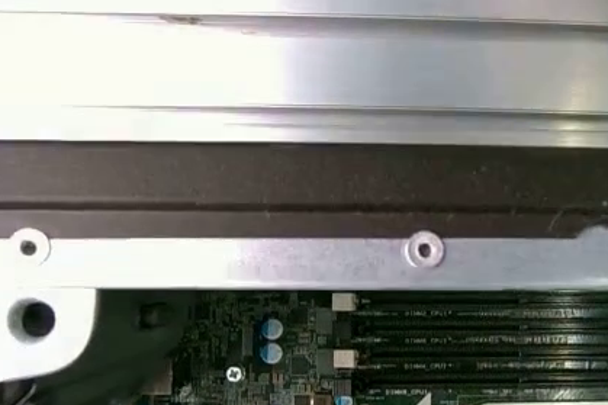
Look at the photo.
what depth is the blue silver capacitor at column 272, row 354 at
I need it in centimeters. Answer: 21.2
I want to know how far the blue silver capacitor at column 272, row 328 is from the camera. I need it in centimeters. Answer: 21.2
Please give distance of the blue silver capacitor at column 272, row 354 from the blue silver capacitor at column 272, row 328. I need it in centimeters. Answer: 1.0
